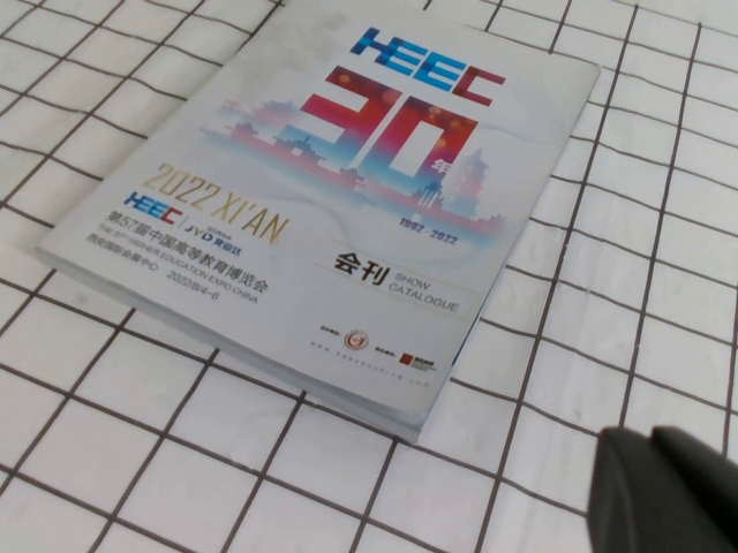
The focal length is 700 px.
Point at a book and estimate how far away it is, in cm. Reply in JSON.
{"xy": [321, 218], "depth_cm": 39.0}
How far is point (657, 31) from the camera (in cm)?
52.5
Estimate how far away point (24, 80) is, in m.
0.448
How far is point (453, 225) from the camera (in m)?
0.395
